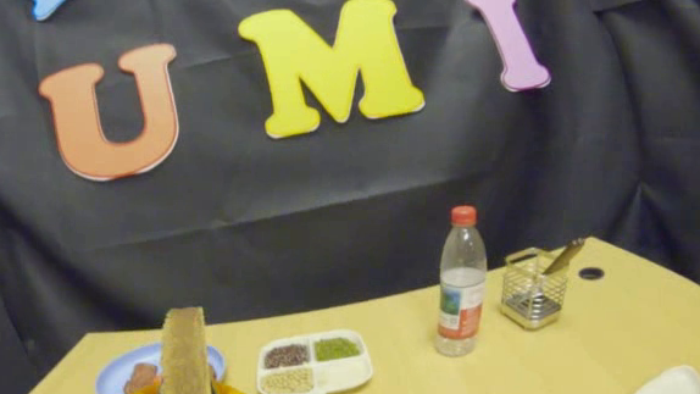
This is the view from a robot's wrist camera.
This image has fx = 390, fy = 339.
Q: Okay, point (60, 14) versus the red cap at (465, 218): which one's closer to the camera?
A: red cap at (465, 218)
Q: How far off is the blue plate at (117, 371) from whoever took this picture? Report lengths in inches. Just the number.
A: 19
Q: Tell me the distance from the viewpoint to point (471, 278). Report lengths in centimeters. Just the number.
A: 50
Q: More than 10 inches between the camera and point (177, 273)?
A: Yes.
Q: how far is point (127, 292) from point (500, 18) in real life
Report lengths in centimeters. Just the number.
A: 119
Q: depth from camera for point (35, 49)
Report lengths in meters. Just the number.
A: 0.62
